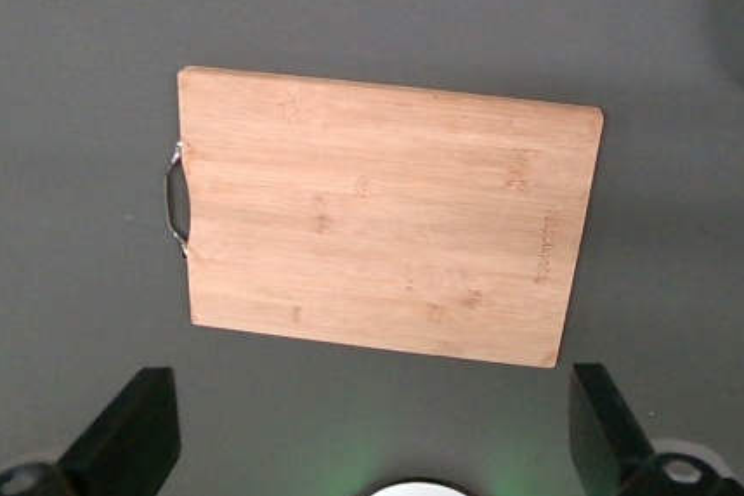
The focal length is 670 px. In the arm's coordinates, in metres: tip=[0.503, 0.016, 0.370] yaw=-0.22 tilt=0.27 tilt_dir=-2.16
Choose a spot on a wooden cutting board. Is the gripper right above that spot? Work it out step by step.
Wooden cutting board: at (368, 215)
Spot straight below the gripper: (450, 73)
Offset right in the picture ≈ -0.068 m
Offset up in the picture ≈ -0.117 m
Picture right, in the arm's axes = (cos(yaw), sin(yaw)) = (cos(-0.22), sin(-0.22)) = (0.976, -0.218)
Picture up, in the arm's axes = (-sin(yaw), cos(yaw)) = (0.218, 0.976)
Move = offset right × picture right + offset up × picture up = -0.068 × (0.976, -0.218) + (-0.117) × (0.218, 0.976) = (-0.092, -0.099) m
New position = tip + move = (0.503, 0.016) + (-0.092, -0.099) = (0.411, -0.083) m
Distance to move = √((-0.092)² + (-0.099)²) = 0.135 m
Lined up (within 0.02 m)? 0.135 ≥ 0.02, so no
